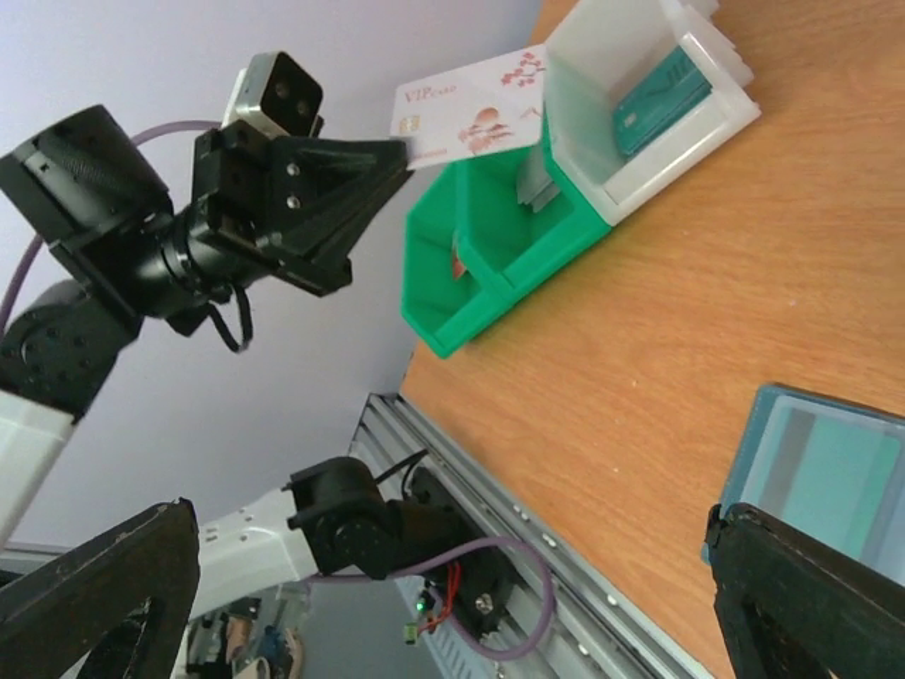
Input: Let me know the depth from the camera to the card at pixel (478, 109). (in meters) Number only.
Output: 0.269
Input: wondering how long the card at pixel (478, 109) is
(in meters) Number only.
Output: 0.081
